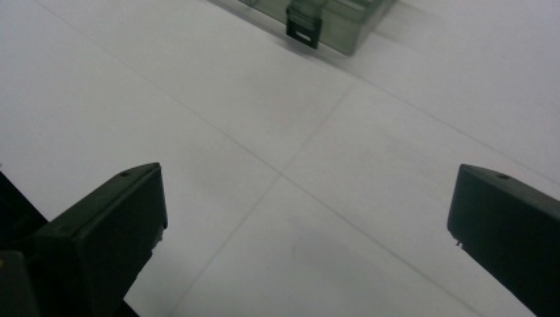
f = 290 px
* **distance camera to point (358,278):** 15.5 centimetres
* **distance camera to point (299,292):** 15.3 centimetres
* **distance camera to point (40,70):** 22.1 centimetres
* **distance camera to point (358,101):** 19.8 centimetres
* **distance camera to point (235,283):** 15.6 centimetres
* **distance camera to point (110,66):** 22.0 centimetres
